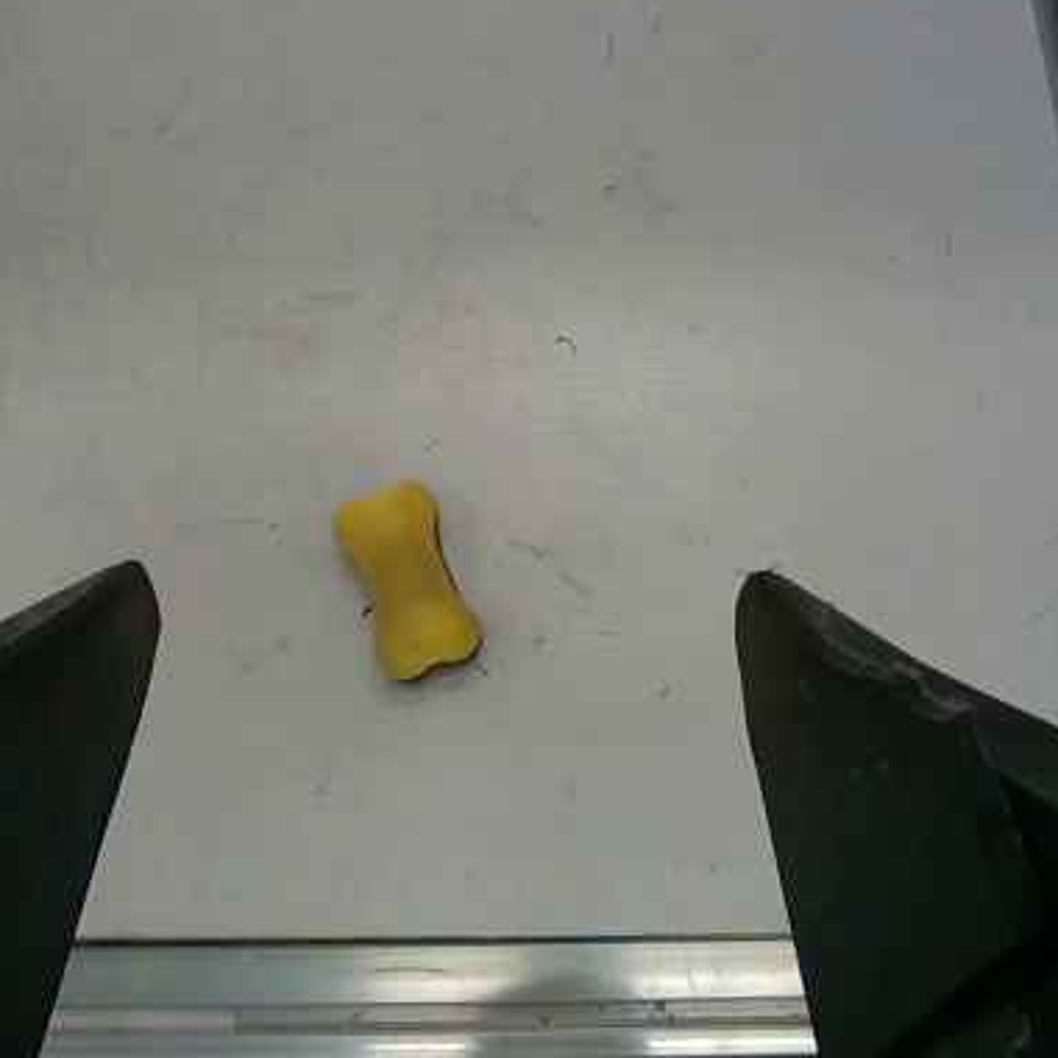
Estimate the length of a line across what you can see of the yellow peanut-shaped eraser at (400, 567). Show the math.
True span ≈ 6.7 cm
Endpoints: (374, 497), (437, 664)
Apparent span = √((437 - 374)² + (664 - 497)²) = 178 px
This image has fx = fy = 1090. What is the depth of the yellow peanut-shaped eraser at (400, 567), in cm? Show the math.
Depth = focal length × true span / apparent span = 1090 × 6.7 / 178 = 41.0 cm
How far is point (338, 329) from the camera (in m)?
0.461
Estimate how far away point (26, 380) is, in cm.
46.5
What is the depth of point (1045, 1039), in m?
0.072
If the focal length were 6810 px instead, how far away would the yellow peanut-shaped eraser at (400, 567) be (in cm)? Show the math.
Depth = focal length × true span / apparent span = 6810 × 6.7 / 178 = 256.3 cm
